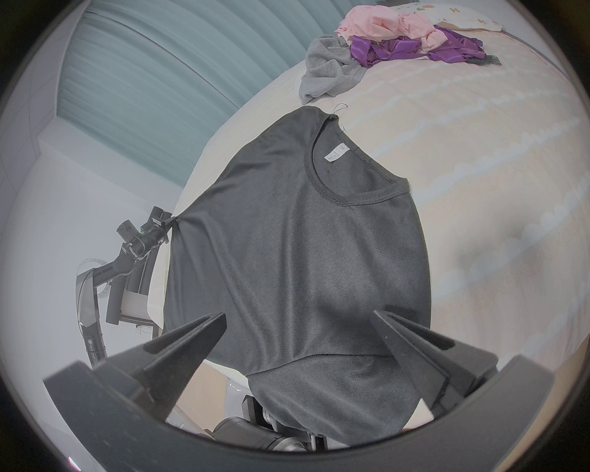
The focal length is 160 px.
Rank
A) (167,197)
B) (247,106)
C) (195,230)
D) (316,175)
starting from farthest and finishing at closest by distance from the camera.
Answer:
1. (167,197)
2. (247,106)
3. (195,230)
4. (316,175)

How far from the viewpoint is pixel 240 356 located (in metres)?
0.163

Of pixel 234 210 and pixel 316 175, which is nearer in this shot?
pixel 316 175

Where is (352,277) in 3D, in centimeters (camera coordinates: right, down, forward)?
(4.9, 3.5, 12.7)

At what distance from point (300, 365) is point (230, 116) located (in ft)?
6.106

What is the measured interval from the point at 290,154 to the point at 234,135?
54.3 cm

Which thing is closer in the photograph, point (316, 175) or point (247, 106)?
point (316, 175)

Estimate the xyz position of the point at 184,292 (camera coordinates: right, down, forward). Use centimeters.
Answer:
(-26.8, 13.8, 32.6)

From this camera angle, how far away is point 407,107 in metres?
0.148

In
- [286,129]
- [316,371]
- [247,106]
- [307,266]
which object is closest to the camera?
[316,371]

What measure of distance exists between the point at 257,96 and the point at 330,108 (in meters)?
0.945

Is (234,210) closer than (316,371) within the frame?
No

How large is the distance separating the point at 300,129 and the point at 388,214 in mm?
224

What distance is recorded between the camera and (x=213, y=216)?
35.1 centimetres

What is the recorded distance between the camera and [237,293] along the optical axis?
204 mm

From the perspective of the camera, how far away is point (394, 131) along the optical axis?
0.496 feet

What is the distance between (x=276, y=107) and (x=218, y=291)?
0.549 meters

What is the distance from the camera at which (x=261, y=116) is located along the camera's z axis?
481 mm

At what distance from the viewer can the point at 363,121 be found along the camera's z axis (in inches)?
7.33

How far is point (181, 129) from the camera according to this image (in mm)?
1346

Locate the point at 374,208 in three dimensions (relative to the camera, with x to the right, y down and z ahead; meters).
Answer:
(0.073, -0.025, 0.137)

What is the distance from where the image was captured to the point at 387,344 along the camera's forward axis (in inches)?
2.69

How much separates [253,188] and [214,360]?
296mm
